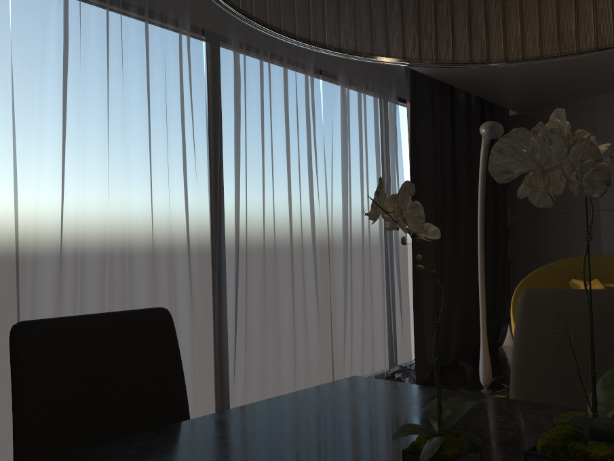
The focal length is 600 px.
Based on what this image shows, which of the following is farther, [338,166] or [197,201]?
[338,166]

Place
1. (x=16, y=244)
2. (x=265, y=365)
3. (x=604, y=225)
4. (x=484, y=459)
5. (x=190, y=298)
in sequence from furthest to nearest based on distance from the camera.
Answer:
(x=604, y=225), (x=265, y=365), (x=190, y=298), (x=16, y=244), (x=484, y=459)

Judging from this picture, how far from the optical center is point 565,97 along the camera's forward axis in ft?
18.0

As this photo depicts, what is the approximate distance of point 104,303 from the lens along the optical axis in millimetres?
3164

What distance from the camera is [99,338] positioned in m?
1.44

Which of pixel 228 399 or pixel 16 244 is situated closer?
pixel 16 244

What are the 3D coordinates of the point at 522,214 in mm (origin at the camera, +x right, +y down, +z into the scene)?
(2282, -173, 6105)

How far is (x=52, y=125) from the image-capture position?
9.96ft

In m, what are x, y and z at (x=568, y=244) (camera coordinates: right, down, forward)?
(2.59, 0.14, 5.64)

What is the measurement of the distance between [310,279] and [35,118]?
2063 millimetres

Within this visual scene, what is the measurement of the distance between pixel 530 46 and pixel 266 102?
3292 millimetres

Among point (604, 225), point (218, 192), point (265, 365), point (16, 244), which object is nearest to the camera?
point (16, 244)

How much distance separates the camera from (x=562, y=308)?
5.06 ft

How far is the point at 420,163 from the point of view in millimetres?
4944

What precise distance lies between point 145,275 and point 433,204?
99.6 inches

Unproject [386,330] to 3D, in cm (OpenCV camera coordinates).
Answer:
(68, 86, 507)

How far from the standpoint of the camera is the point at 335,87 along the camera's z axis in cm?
472

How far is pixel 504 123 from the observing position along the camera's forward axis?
621 cm

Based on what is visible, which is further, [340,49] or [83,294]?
[83,294]

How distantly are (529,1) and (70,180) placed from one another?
2.76 m

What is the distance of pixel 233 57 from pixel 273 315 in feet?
5.55

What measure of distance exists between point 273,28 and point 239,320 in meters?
3.13

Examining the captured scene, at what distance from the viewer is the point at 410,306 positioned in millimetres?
5480
